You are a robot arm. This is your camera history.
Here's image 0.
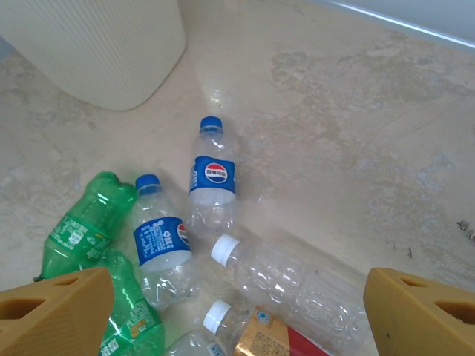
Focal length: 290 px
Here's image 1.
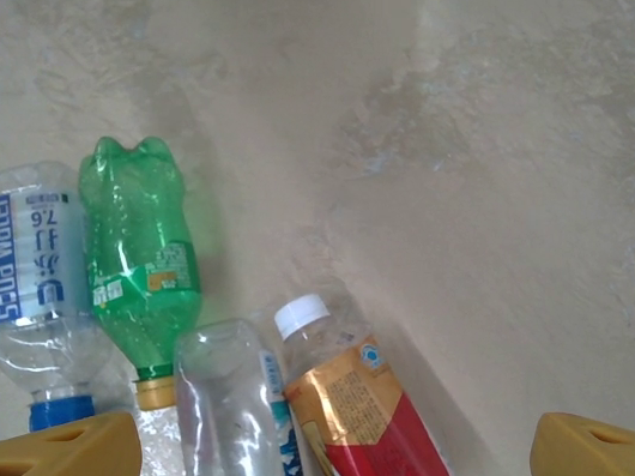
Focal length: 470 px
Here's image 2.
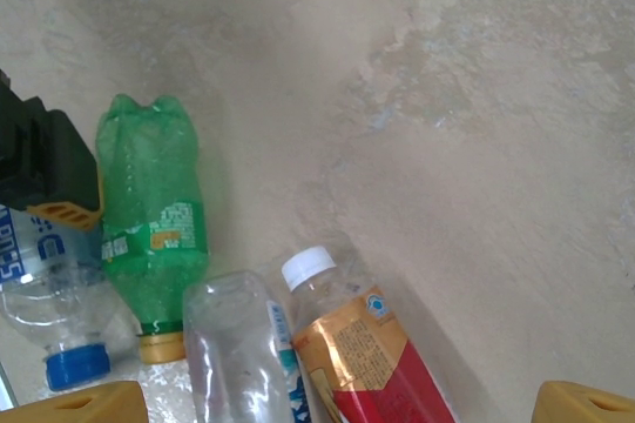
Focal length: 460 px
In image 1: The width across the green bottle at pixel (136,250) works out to 61 mm.
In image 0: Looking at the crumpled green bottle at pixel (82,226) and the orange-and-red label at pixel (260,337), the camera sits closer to the orange-and-red label.
